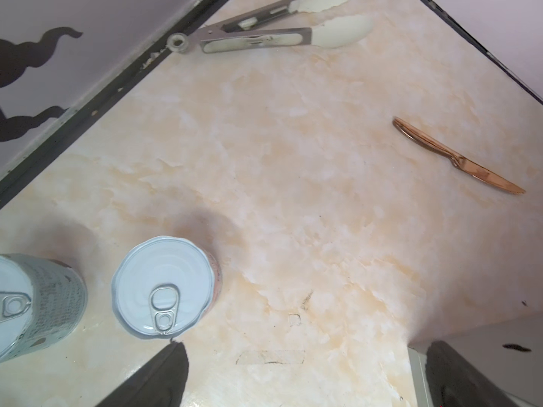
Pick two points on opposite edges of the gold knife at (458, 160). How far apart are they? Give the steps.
Physical span ≈ 20.3 cm
Edges: (392, 122), (516, 194)
Span in the image = sqrt((516 - 392)^2 + (194 - 122)^2) = 143 px
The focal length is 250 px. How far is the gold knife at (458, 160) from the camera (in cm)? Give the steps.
Depth = focal length * physical span / span in the image = 250 * 20.3 / 143 = 35.5 cm
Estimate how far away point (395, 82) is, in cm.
36.1
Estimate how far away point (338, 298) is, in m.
0.285
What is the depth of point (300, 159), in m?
0.309
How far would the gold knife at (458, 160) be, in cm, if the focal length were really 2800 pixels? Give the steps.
Depth = focal length * physical span / span in the image = 2800 * 20.3 / 143 = 397.5 cm
